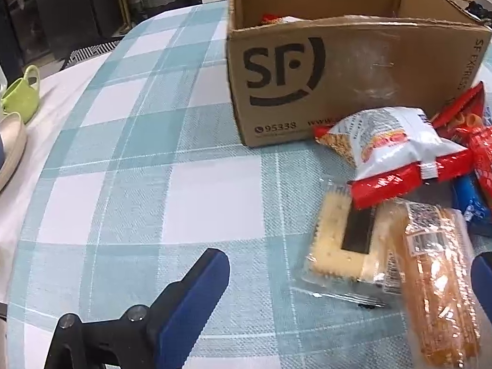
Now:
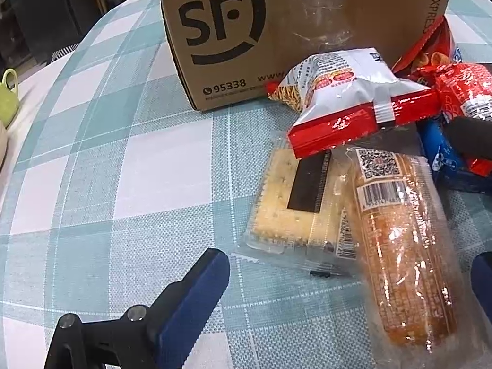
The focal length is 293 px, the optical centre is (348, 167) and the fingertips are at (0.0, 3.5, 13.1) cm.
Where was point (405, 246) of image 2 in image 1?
[445, 285]
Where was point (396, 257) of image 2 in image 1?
[437, 294]
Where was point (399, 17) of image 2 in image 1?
[439, 76]
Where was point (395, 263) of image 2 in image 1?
[437, 299]
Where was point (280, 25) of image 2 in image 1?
[335, 78]
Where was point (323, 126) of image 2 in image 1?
[379, 181]
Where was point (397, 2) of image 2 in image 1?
[438, 63]
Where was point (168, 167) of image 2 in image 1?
[219, 199]
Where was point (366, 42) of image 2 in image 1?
[409, 98]
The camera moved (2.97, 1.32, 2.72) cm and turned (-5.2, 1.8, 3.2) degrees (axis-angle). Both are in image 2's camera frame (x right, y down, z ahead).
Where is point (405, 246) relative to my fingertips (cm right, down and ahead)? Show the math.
Same point in image 1: (445, 285)
Lens distortion: too large to triangulate
Depth by eye: about 12.4 cm
Right of the camera: about 2.5 cm
Down from the camera: about 3.5 cm
Offset = (right, down, depth) - fingertips = (2.5, 3.5, 12.4) - (0.0, 3.5, 13.1) = (2.5, 0.0, -0.7) cm
Between the fingers? maybe
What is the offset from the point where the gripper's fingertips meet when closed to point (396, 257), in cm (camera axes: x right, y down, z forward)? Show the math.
Same point in image 1: (437, 294)
Lens distortion: too large to triangulate
Depth by eye: about 12.2 cm
Right of the camera: about 2.1 cm
Down from the camera: about 3.9 cm
Offset = (right, down, depth) - fingertips = (2.1, 3.9, 12.2) - (0.0, 3.5, 13.1) = (2.1, 0.4, -0.9) cm
Between the fingers? maybe
